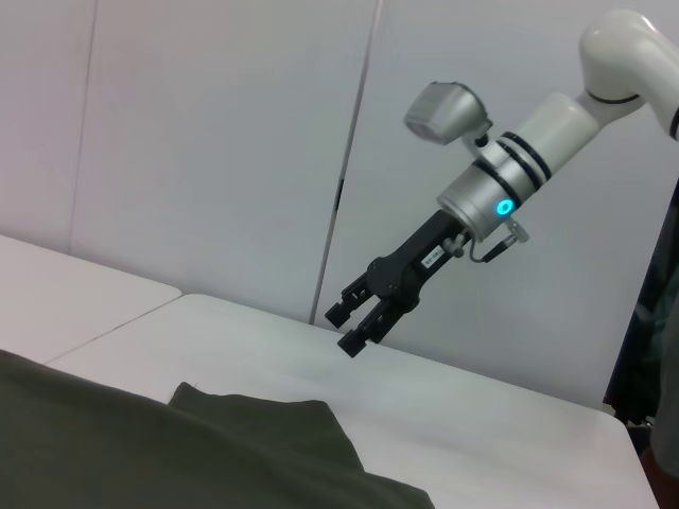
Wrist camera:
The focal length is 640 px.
Q1. For this image, determine the depth of the spot at (256, 19). (Unit: cm)
A1. 83.3 cm.

Q2. The spot at (574, 221) closer than 200 cm to the lens?
A2. yes

Q3. What's the distance from my viewpoint to the spot at (256, 141)? (Unit: cm)
A3. Looks like 86.7 cm.

Q4. Can you estimate how far the spot at (584, 347) is from the spot at (597, 302)? (Unit: cm)
A4. Straight line: 6.1 cm.

Q5. What depth does the camera see the spot at (328, 279) at? (Unit: cm)
A5. Estimated at 88.3 cm.

